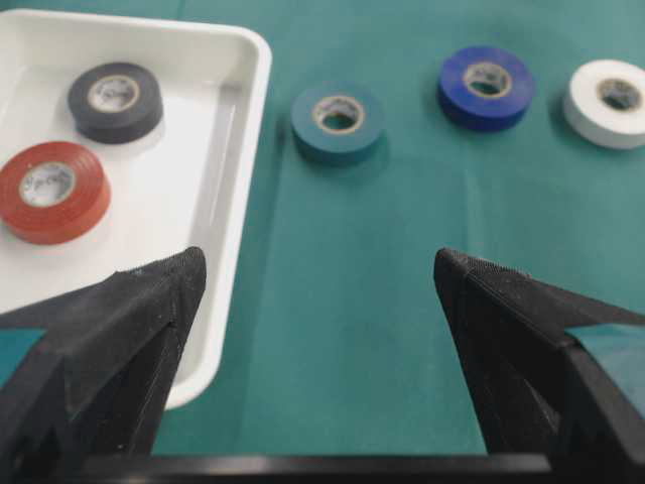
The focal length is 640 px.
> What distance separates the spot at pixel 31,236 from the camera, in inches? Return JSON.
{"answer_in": 16.7}
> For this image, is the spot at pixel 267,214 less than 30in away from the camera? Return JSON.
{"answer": true}
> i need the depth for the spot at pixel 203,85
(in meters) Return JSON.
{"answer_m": 0.514}
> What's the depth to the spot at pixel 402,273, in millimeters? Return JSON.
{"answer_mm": 435}
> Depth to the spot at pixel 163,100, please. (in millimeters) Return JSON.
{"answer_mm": 506}
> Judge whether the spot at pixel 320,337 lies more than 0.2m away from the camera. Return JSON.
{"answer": true}
